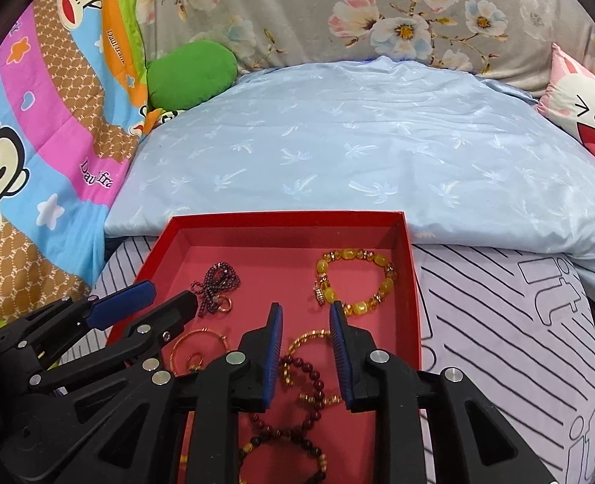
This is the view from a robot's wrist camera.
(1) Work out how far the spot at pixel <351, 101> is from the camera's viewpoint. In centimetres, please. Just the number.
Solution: 44.0
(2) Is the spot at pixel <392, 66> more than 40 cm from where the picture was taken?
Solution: yes
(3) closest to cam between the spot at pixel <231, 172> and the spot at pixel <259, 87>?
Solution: spot at pixel <231, 172>
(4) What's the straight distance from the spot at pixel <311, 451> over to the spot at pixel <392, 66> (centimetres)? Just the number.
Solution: 93.6
